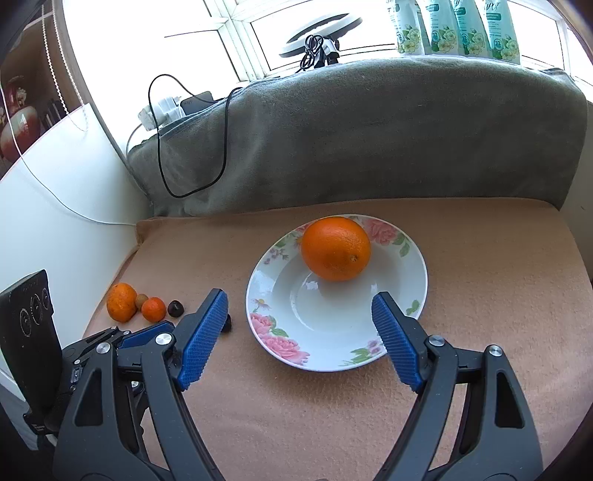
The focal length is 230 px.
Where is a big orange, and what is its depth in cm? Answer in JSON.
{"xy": [334, 246], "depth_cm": 20.5}
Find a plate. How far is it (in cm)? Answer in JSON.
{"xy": [311, 323], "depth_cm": 21.3}
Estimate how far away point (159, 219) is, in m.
0.46
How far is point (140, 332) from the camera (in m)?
0.15
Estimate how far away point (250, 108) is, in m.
0.25
